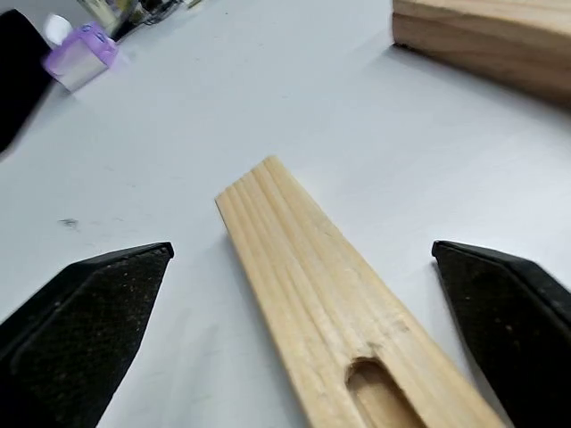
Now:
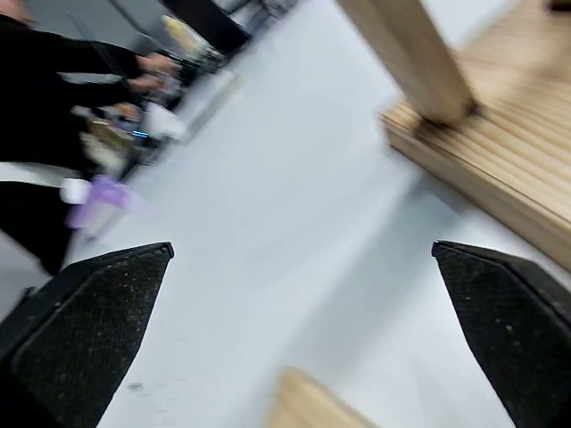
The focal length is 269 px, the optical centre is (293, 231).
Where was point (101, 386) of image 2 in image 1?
on the gripper
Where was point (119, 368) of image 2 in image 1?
on the gripper
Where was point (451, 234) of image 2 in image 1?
[448, 94]
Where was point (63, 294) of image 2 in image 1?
on the gripper
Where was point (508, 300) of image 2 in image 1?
on the gripper
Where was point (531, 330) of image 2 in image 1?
on the gripper
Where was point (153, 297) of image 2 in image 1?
on the gripper
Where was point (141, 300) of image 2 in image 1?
on the gripper
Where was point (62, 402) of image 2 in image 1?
on the gripper
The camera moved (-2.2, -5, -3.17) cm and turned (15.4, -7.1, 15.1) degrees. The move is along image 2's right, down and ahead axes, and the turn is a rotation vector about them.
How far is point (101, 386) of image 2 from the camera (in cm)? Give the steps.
In image 1: it moves with the camera, so can't triangulate
Depth ≈ 6.4 cm
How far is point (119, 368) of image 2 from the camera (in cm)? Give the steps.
In image 1: it moves with the camera, so can't triangulate
Depth ≈ 7.1 cm
